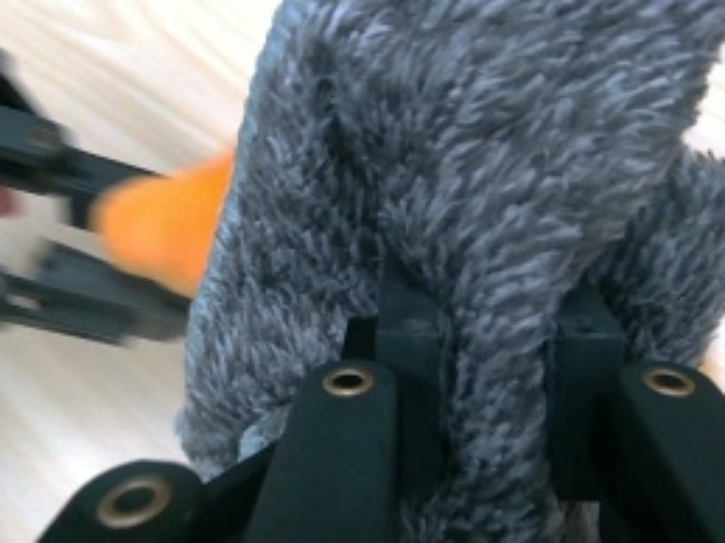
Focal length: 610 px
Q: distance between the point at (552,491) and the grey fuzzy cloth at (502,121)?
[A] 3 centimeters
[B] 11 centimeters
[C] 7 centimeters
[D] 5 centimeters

D

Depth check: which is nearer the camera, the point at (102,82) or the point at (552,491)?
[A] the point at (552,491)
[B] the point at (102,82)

A

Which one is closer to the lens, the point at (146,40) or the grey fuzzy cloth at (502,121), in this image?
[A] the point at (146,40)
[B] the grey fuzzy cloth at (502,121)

B

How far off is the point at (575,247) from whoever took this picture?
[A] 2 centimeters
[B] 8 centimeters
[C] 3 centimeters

B

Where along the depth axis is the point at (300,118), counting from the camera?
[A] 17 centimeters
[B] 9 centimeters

B

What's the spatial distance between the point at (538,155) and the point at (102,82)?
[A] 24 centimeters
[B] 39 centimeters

A

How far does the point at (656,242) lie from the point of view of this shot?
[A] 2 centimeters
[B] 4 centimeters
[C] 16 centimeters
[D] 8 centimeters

D

